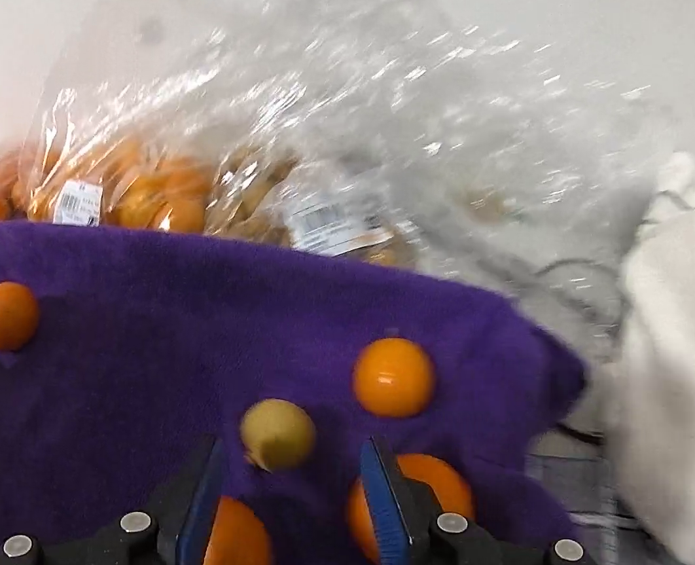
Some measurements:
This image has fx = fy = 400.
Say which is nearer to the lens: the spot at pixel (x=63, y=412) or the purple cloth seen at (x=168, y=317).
Looks like the spot at pixel (x=63, y=412).

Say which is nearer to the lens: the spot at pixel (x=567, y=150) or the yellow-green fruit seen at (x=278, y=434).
Looks like the yellow-green fruit seen at (x=278, y=434).

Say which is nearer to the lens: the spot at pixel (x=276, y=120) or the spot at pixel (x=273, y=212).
Looks like the spot at pixel (x=273, y=212).

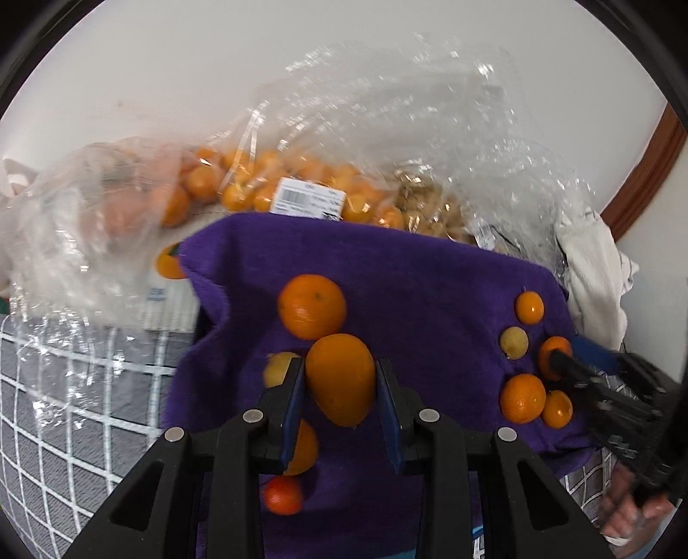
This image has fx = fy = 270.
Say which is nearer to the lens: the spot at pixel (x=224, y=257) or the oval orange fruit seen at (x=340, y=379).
Looks like the oval orange fruit seen at (x=340, y=379).

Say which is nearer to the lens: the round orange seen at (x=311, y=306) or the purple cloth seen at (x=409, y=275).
Looks like the round orange.

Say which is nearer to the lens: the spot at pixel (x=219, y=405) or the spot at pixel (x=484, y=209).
Looks like the spot at pixel (x=219, y=405).

